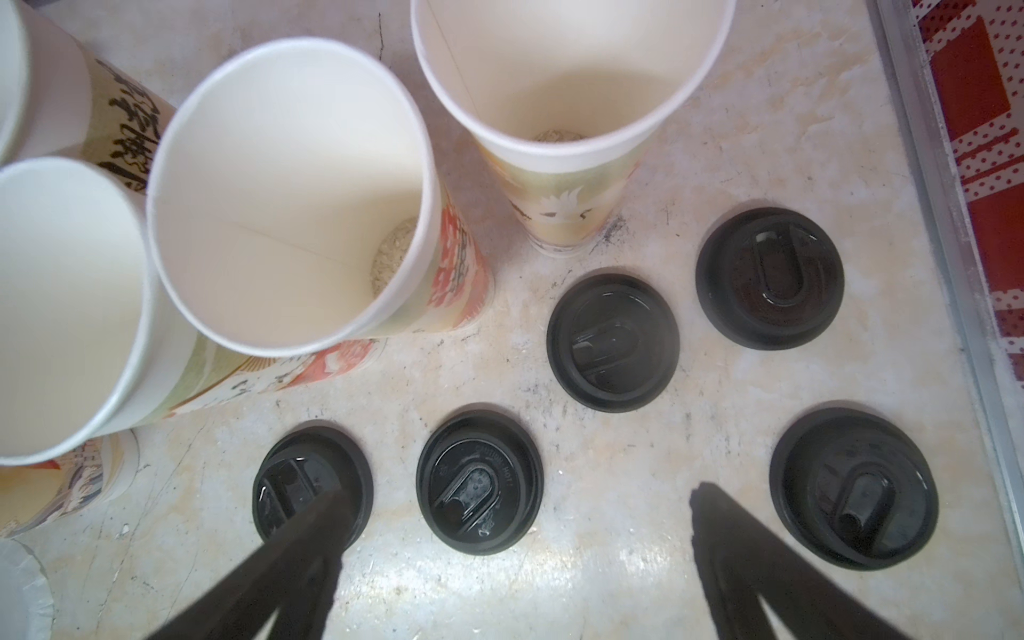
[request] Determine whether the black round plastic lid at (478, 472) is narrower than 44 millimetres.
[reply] no
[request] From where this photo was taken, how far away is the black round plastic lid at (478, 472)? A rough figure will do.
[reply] about 0.24 metres
